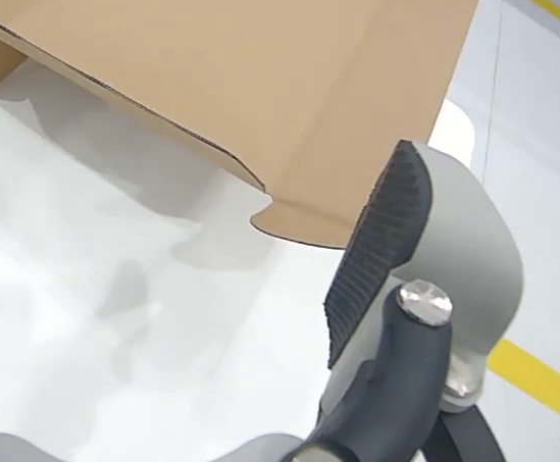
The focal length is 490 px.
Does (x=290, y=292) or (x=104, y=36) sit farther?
(x=290, y=292)

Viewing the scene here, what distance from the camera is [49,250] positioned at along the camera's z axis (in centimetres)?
29.6

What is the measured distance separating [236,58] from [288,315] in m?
0.174

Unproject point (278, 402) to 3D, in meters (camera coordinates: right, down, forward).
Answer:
(-0.004, 0.103, 0.331)

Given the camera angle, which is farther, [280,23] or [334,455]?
[280,23]

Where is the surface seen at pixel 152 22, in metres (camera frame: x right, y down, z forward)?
(-0.081, -0.132, 0.295)

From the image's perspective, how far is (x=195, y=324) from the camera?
32.5 cm

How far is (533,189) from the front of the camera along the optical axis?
4.123 ft

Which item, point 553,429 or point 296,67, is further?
point 553,429

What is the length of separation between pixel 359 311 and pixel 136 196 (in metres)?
0.268

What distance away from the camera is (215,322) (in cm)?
33.1

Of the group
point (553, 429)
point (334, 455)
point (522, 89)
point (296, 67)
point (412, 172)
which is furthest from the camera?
point (522, 89)

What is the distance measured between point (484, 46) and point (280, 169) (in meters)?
1.277

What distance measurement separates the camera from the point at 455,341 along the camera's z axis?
0.093m

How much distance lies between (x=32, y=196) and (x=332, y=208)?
0.192 meters

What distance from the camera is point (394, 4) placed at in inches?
14.42

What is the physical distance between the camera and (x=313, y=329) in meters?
0.360

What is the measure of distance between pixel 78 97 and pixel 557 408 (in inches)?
43.82

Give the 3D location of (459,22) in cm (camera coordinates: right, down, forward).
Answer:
(12.4, -14.0, 34.5)

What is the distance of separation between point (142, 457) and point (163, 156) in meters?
0.187

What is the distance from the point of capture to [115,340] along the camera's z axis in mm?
298

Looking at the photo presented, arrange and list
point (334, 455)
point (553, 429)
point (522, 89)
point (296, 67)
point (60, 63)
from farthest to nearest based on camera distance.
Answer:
point (522, 89)
point (553, 429)
point (296, 67)
point (60, 63)
point (334, 455)

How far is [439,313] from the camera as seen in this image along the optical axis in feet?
0.278
